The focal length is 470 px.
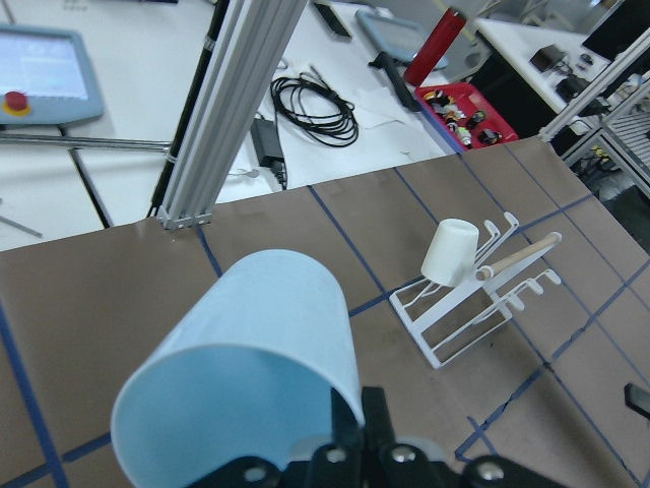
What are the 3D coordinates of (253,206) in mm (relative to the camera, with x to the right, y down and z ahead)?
(-116, -61, 738)

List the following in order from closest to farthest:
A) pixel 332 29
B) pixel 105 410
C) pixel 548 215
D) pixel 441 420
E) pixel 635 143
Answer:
pixel 105 410 → pixel 441 420 → pixel 548 215 → pixel 332 29 → pixel 635 143

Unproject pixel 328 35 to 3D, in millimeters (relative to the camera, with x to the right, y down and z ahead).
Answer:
(3, -602, 1345)

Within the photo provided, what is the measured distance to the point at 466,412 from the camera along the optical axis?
2.294 feet

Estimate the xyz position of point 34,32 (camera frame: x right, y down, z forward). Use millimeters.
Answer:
(-503, -367, 803)

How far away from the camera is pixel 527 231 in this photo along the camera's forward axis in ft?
3.56

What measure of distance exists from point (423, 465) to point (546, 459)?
0.73 metres

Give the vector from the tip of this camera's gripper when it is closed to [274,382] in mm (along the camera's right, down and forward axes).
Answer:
(-33, -4, 24)

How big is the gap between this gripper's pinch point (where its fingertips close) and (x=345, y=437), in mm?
38

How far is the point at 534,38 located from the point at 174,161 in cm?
228.8

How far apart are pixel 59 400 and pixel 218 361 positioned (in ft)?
1.26

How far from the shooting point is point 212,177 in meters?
0.59

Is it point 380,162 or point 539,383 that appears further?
point 380,162

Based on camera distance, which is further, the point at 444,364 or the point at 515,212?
the point at 515,212

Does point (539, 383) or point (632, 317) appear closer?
point (539, 383)

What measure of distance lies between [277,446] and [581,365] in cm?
88.7

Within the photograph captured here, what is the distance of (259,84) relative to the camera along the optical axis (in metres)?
0.50

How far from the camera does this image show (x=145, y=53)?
0.95m

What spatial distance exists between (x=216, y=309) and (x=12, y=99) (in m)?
0.72

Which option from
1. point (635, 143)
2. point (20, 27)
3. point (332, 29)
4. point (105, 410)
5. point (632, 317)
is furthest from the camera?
point (635, 143)

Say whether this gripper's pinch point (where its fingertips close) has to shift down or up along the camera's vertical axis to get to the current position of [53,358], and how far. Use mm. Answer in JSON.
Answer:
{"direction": "down", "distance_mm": 59}

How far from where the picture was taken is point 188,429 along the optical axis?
156 mm

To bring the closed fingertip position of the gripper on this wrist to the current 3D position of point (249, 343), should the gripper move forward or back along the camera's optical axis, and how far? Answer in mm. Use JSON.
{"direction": "back", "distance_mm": 40}

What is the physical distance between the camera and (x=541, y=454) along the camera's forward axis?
0.72m

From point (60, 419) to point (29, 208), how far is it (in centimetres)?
32.5

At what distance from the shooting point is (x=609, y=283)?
1.12 meters

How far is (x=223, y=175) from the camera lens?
59.9cm
